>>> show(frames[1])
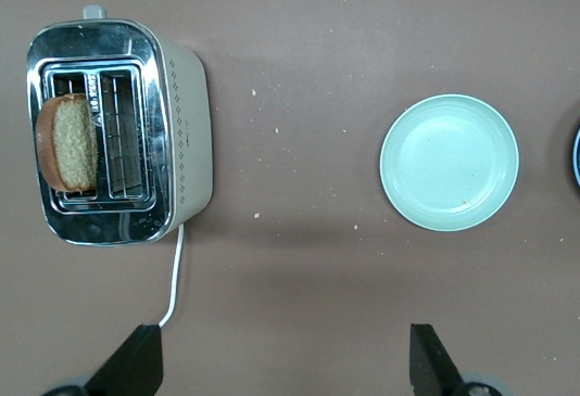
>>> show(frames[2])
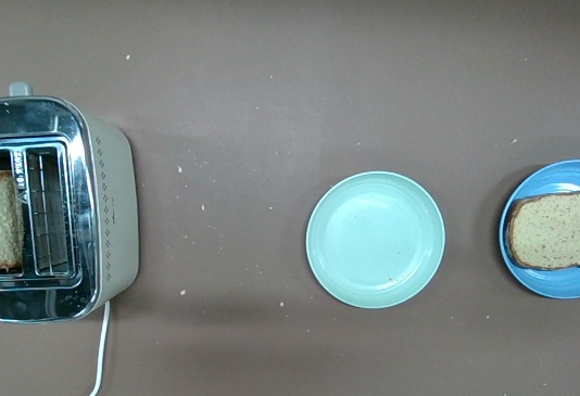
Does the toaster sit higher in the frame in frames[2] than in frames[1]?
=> no
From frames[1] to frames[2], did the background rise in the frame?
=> no
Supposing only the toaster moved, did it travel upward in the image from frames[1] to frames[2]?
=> no
